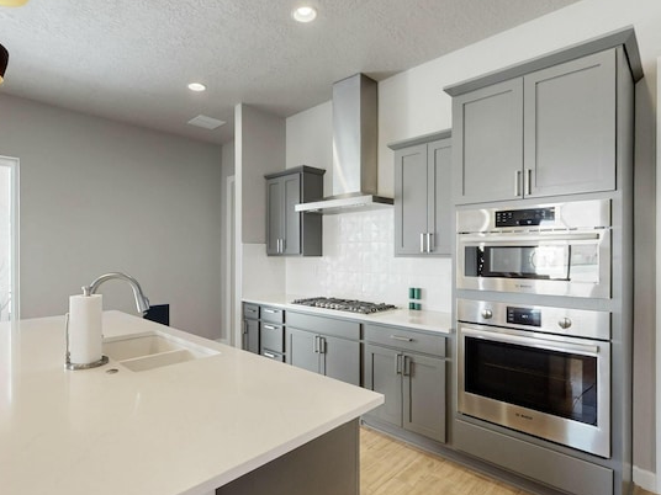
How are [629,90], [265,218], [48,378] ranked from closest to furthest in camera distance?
1. [48,378]
2. [629,90]
3. [265,218]

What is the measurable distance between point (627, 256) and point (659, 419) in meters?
0.98

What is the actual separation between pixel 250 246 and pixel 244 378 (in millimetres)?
2900

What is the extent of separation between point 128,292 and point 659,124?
494cm

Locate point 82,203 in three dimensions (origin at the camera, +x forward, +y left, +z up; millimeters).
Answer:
(4065, 2727, 480)

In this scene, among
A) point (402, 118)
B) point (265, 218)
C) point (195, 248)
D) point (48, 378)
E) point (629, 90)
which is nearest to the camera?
point (48, 378)

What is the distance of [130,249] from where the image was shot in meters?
4.46

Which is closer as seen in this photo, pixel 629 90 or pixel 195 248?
pixel 629 90

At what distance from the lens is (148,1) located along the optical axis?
2330 mm

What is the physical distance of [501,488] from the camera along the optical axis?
88.9 inches

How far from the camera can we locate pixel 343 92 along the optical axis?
11.5 feet

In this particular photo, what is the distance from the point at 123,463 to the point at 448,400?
214cm

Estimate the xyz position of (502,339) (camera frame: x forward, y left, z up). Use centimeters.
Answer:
(225, -97, -52)

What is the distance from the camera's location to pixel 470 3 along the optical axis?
2473mm

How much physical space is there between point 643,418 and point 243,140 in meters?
3.85

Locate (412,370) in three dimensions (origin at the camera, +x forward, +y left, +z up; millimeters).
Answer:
(2652, -551, -835)

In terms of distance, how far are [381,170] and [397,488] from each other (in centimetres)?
249

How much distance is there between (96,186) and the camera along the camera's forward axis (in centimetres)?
419

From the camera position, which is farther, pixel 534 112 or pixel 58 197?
pixel 58 197

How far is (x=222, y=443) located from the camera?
0.89 metres

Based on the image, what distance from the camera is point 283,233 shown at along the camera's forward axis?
4.02 m

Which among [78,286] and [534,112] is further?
[78,286]

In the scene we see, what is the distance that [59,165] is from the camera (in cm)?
391
